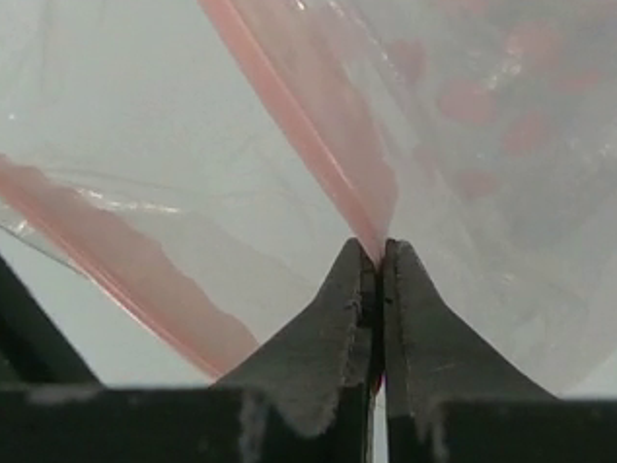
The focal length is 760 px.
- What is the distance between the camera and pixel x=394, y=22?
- Around 428 millimeters
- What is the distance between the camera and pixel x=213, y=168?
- Around 473 millimeters
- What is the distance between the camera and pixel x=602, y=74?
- Around 395 millimeters
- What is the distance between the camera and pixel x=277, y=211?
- Around 461 millimeters
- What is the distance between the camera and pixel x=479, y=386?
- Around 80 millimeters
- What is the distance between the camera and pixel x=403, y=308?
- Around 105 millimeters
